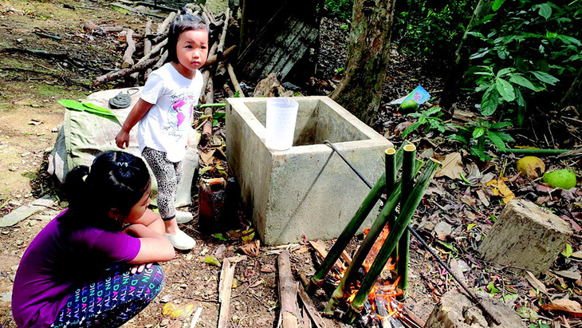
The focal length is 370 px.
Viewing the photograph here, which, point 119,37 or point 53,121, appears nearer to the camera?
point 53,121

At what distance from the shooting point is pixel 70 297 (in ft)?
6.23

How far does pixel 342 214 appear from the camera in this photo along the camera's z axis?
3.31 metres

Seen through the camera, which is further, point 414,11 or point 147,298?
point 414,11

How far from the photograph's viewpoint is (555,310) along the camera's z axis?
2.92 meters

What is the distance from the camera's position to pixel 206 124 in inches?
202

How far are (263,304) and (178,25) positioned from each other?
204 centimetres

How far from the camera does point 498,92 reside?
159 inches

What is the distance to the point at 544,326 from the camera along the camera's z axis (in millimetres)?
2719

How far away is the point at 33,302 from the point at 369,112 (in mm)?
3849

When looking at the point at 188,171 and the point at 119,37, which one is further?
the point at 119,37

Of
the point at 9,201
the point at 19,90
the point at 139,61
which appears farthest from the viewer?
the point at 139,61

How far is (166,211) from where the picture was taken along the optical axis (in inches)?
117

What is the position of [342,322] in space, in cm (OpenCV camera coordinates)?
(36, 109, 258)

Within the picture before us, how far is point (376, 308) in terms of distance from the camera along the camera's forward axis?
2621mm

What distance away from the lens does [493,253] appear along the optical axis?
11.0 ft

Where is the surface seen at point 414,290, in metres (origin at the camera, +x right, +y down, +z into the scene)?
(1.00, 1.02, 3.01)

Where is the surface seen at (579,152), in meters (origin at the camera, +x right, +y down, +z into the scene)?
(3.54, -0.14, 4.56)

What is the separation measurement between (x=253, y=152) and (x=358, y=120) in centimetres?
107

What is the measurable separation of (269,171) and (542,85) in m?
3.47

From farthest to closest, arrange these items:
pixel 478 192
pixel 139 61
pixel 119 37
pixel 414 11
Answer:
pixel 414 11
pixel 119 37
pixel 139 61
pixel 478 192

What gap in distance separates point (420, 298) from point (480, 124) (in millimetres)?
2635

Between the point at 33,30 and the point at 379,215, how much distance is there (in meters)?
8.41
